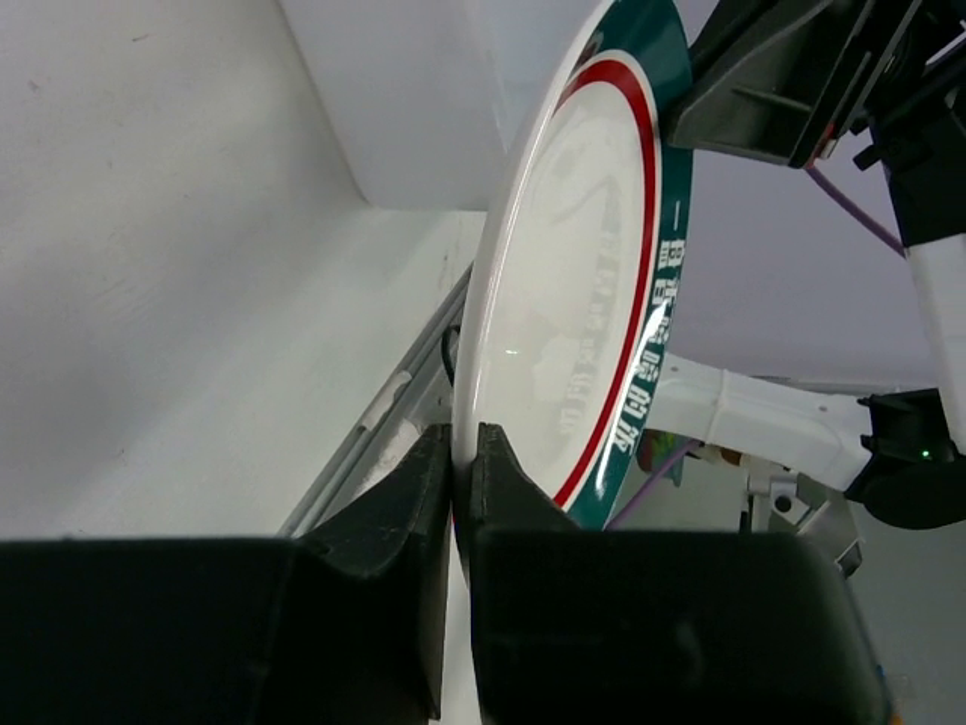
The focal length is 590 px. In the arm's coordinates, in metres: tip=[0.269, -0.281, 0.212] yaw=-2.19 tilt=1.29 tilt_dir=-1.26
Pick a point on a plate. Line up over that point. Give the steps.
Plate: pixel (571, 293)
Where the gripper would land: (16, 411)
Offset right in the picture ≈ 0.072 m
Offset up in the picture ≈ 0.044 m
Picture right, in the arm's axes = (cos(yaw), sin(yaw)) = (cos(-2.19), sin(-2.19)) = (-0.580, -0.814)
Picture up, in the arm's axes = (-sin(yaw), cos(yaw)) = (0.814, -0.580)
Move = offset right × picture right + offset up × picture up = 0.072 × (-0.580, -0.814) + 0.044 × (0.814, -0.580) = (-0.006, -0.084) m
New position = tip + move = (0.269, -0.281) + (-0.006, -0.084) = (0.263, -0.365) m
Distance to move = √((-0.006)² + (-0.084)²) = 0.084 m
Lined up to begin with (within 0.02 m)? 0.084 ≥ 0.02, so no
